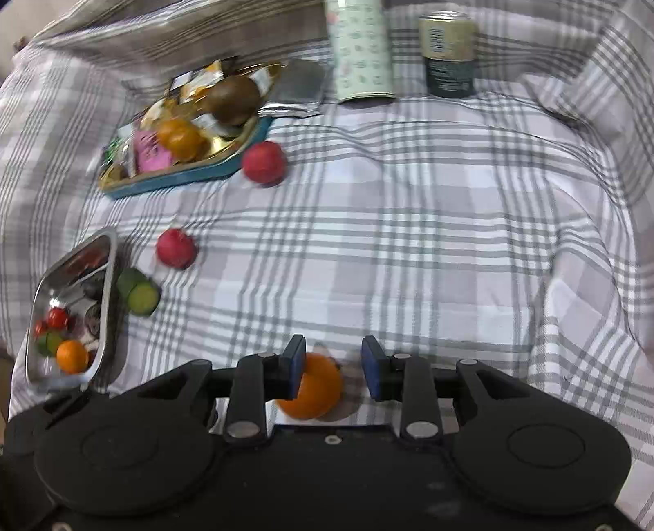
Measured from the camera, the orange near (320, 392) is 0.155 meters away.
Measured from the camera, point (354, 196) is 0.240 meters away.
Measured from the camera, point (263, 364) is 0.091 meters away.
Measured from the camera, point (231, 264) is 0.245 meters away.
